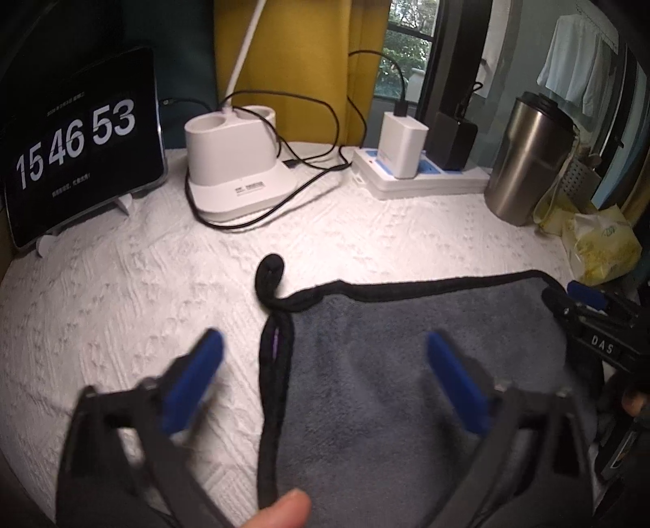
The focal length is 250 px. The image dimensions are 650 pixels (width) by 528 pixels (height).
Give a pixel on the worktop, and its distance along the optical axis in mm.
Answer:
(122,309), 134 mm

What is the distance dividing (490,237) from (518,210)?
6.8 cm

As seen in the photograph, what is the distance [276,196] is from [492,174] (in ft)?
0.89

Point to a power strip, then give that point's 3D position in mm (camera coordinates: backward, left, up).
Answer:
[427, 179], at (-243, -113, 90)

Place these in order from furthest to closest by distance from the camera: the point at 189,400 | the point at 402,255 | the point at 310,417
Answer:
the point at 402,255
the point at 310,417
the point at 189,400

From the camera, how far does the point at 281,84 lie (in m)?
0.20

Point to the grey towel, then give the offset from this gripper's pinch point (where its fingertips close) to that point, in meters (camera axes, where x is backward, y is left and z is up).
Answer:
(406, 366), offset (0.003, -0.048, -0.025)

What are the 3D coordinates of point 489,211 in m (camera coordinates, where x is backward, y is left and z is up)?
(-0.262, -0.213, 0.064)

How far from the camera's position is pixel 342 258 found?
18.5 centimetres

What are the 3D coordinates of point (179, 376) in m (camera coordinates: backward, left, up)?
(-0.073, 0.052, -0.041)

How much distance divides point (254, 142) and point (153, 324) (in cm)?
17.8

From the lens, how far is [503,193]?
23.8 centimetres

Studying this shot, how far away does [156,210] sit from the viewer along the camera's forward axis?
201 mm

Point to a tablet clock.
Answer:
[81, 146]

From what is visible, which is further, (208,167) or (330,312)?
(208,167)

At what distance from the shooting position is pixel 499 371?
0.12 meters

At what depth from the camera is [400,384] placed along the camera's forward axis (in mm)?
120

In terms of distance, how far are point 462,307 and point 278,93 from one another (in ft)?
0.77

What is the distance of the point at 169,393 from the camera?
63 millimetres

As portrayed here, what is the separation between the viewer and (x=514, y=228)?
247 millimetres
